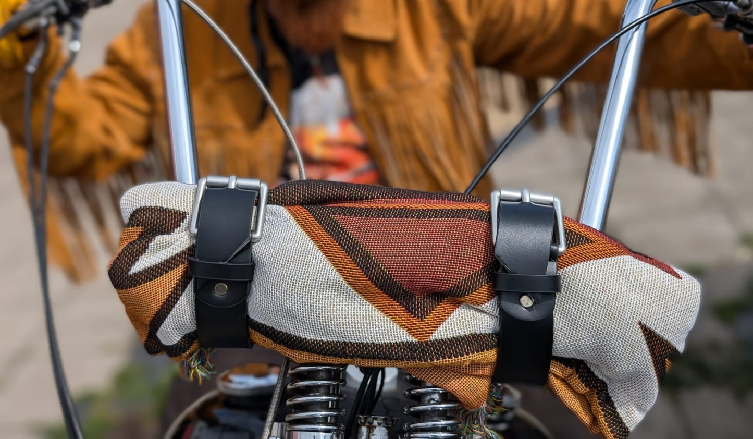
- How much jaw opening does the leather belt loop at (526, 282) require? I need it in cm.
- 4.9 cm
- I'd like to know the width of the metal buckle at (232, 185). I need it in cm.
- 5.6 cm
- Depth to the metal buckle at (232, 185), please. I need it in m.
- 0.831 m
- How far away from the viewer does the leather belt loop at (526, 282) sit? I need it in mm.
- 783 mm
